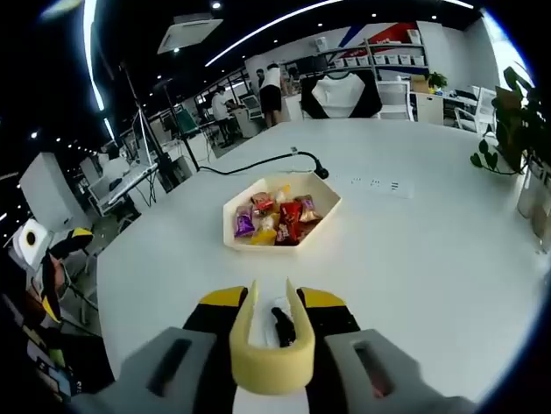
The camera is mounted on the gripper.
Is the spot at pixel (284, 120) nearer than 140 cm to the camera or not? nope
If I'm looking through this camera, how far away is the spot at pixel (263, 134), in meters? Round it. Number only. 0.90
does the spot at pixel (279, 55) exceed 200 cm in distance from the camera yep
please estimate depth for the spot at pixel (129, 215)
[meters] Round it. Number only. 2.39
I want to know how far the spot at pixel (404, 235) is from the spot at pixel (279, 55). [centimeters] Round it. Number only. 576
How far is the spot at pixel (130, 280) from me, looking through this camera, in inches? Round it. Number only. 11
